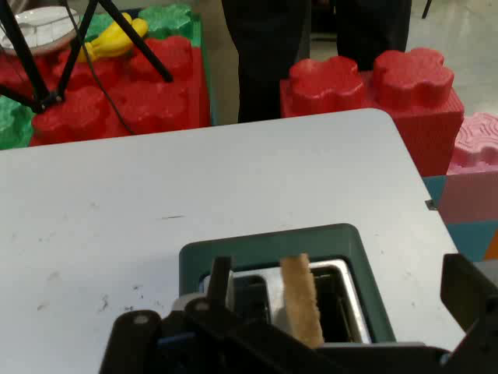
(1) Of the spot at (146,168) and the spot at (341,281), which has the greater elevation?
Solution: The spot at (341,281)
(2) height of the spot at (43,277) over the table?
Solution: 0.0 cm
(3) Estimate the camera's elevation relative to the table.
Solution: 42.5 cm
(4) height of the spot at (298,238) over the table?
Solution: 16.6 cm
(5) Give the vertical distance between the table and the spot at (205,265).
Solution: 16.5 cm
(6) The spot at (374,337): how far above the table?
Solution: 16.1 cm
